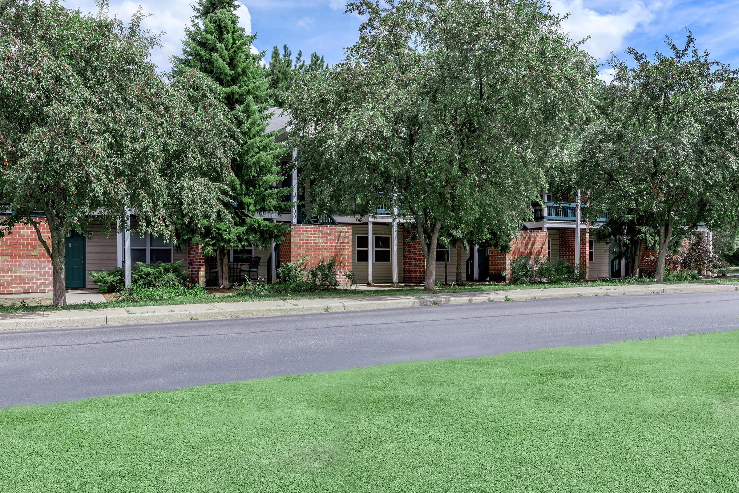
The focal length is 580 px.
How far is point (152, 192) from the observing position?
1367 centimetres

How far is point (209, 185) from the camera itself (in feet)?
48.4

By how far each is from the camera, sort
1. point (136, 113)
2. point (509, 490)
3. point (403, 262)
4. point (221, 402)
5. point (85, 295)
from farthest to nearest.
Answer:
point (403, 262), point (85, 295), point (136, 113), point (221, 402), point (509, 490)

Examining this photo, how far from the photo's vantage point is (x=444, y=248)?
97.0 ft

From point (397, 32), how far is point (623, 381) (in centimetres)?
1706

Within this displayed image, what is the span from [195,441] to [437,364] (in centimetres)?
351

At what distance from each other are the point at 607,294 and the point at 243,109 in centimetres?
1438

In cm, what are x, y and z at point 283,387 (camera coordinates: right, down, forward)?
(-87, 142, 580)

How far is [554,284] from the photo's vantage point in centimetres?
2464

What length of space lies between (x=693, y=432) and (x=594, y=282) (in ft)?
78.5

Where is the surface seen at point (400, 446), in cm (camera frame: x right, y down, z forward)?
(21, 137, 397)

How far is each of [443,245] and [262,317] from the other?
16775mm

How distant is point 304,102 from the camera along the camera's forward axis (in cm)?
1892

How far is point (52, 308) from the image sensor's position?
45.8 feet

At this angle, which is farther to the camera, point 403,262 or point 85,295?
point 403,262

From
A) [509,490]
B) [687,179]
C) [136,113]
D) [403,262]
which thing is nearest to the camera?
[509,490]

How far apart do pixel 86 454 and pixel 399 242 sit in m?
25.1

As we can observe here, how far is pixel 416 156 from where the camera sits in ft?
60.0

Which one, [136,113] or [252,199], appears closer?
[136,113]

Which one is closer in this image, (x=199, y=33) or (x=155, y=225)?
(x=155, y=225)

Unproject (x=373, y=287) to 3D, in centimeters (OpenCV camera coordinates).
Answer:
(15, 174, 2450)

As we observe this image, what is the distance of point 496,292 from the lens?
66.4 feet

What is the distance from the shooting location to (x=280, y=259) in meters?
23.4
